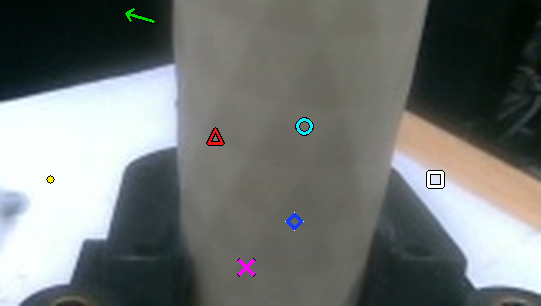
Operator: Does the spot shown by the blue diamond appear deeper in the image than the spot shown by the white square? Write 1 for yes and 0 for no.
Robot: 0
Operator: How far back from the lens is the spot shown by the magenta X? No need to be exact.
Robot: 7 centimetres.
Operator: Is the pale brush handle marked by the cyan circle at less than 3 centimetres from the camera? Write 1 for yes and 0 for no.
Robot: 0
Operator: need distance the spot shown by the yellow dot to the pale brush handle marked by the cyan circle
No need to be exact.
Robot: 32 centimetres.
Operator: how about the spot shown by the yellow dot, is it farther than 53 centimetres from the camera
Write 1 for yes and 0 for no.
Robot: 0
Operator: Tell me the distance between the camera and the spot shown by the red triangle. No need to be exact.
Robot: 7 centimetres.
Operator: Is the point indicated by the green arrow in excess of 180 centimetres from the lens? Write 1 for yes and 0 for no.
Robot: 0
